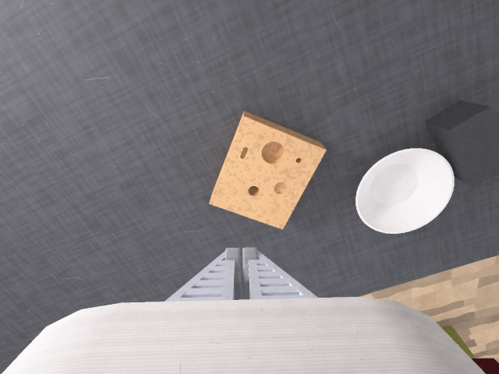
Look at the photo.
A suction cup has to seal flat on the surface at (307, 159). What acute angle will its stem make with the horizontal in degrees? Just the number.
90
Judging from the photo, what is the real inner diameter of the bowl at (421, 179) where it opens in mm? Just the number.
94
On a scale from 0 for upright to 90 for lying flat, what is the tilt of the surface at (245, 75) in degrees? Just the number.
90
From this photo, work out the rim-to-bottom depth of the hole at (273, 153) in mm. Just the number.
9
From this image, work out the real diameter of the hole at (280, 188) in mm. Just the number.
13
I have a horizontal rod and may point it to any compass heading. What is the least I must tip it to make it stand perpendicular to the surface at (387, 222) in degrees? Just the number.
45
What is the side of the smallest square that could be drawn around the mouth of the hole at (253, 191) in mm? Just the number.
11
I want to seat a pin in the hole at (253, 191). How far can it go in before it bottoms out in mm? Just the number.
20
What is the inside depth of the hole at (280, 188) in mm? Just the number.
3
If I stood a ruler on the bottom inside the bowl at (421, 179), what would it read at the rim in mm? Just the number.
21
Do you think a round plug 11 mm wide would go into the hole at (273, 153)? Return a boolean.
true
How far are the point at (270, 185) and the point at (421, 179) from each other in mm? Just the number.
164
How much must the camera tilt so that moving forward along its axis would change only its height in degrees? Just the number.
26
